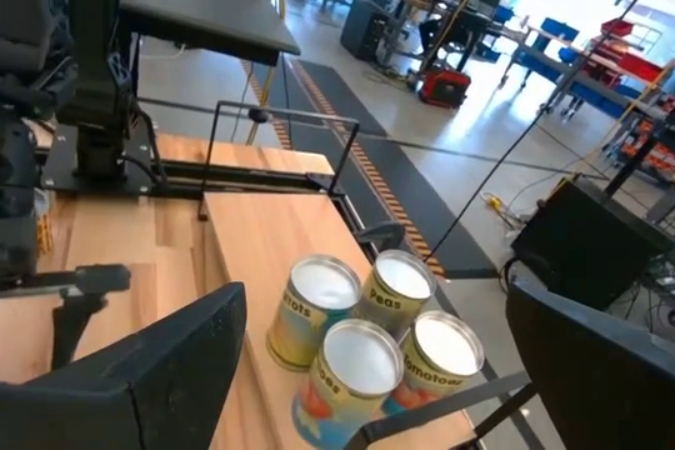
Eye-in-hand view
For alignment with the yellow can at pixel (399, 288), would you move the gripper left or right?
right

Compute the distance along the gripper's forward axis from the finger tips to the yellow can at pixel (399, 288). Measure in cm. Number only.
25.8

